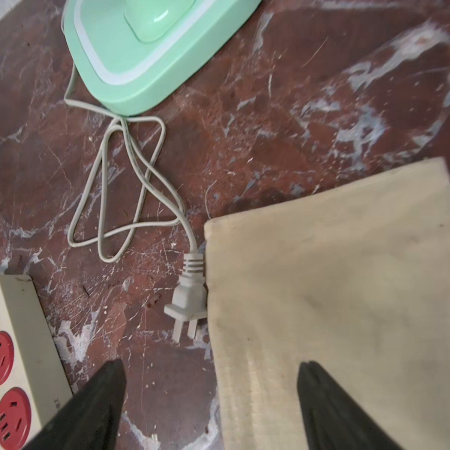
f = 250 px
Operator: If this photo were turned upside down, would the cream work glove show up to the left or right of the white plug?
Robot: left
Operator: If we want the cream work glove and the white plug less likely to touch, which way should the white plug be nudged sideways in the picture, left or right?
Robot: left
